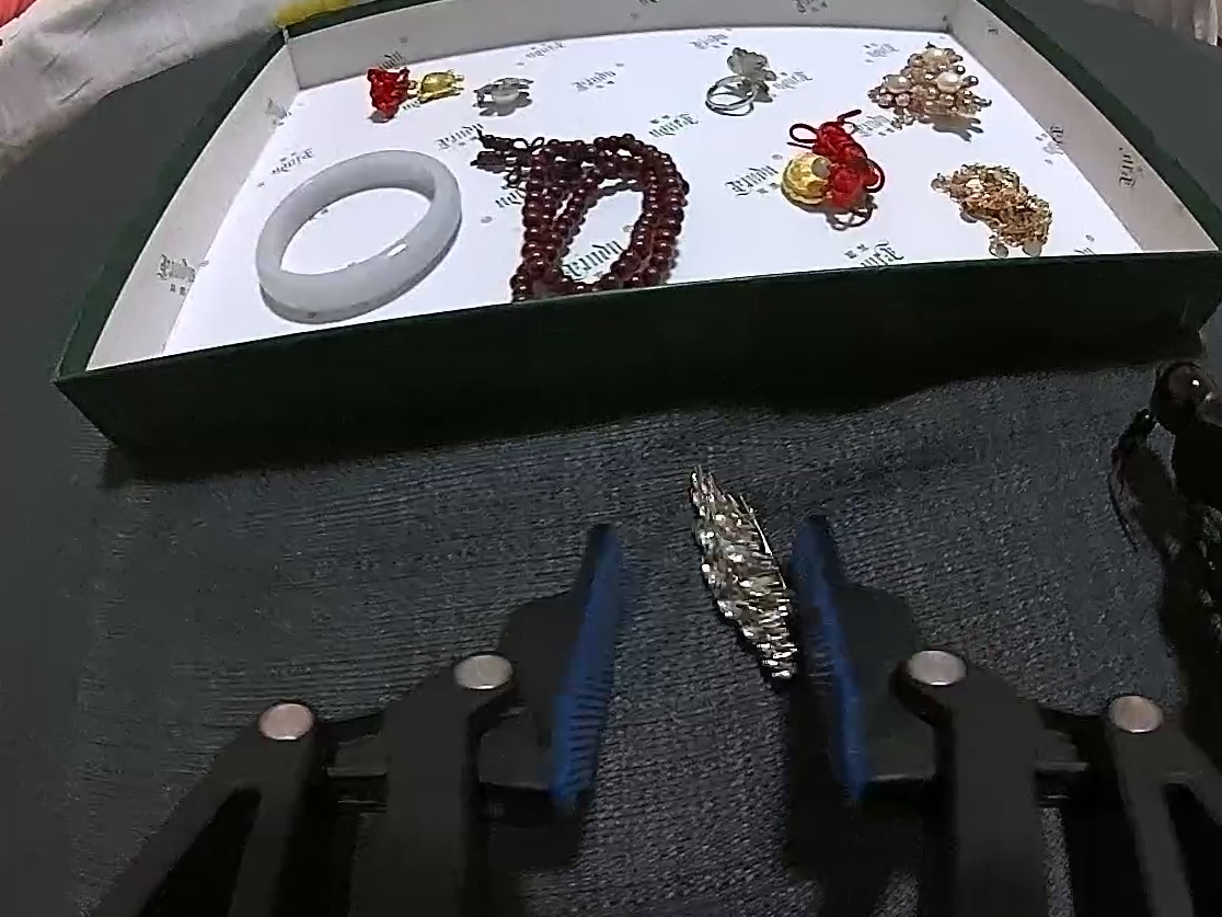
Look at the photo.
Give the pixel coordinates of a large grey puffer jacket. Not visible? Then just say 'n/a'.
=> n/a
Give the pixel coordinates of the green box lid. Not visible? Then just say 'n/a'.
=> column 658, row 344
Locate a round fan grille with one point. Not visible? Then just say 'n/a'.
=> n/a
